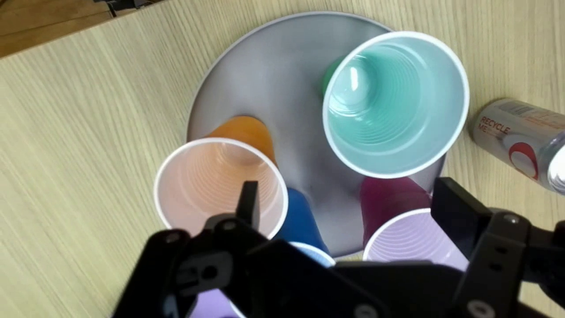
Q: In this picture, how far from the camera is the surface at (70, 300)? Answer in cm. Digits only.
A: 41.6
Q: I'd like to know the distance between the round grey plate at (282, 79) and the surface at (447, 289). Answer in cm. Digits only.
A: 25.6
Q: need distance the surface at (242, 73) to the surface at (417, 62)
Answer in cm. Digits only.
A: 15.7
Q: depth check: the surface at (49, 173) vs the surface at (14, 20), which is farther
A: surface at (14, 20)
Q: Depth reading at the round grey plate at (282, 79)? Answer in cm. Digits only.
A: 31.3
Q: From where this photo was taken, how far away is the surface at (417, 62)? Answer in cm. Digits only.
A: 23.0
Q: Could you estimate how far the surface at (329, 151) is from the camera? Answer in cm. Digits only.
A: 34.1
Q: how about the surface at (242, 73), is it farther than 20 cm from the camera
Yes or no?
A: Yes
